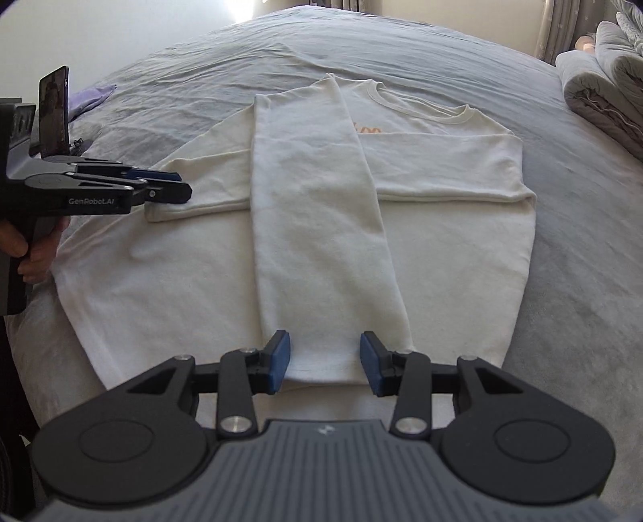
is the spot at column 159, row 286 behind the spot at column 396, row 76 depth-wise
No
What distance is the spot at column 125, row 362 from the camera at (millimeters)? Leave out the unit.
150
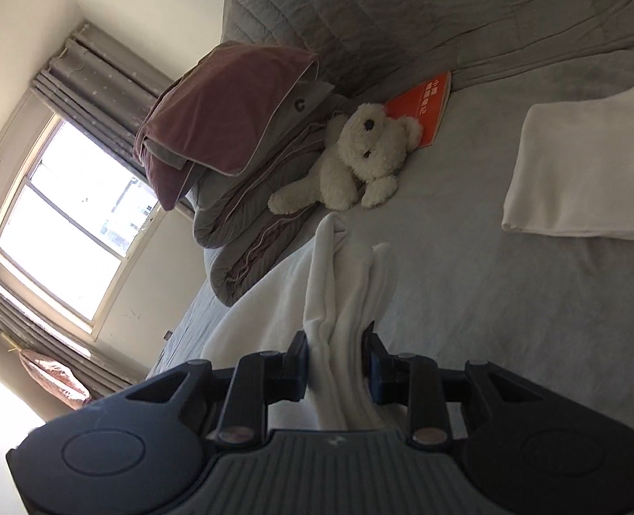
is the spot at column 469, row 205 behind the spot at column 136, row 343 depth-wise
No
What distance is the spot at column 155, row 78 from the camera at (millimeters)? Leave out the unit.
2102
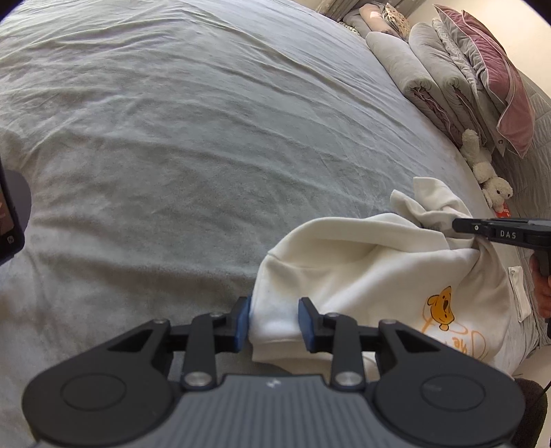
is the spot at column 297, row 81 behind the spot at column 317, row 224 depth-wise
Yes
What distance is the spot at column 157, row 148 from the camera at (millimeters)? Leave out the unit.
178
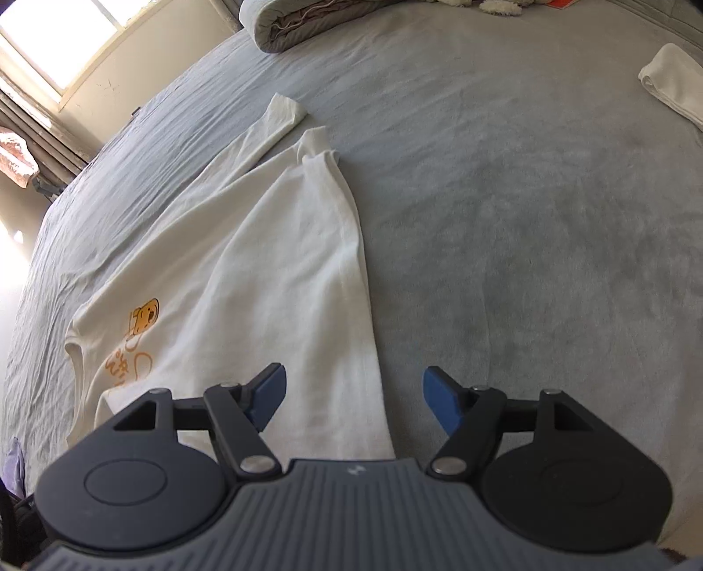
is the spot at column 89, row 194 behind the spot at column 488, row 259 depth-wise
Yes
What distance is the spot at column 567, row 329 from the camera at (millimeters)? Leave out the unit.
164
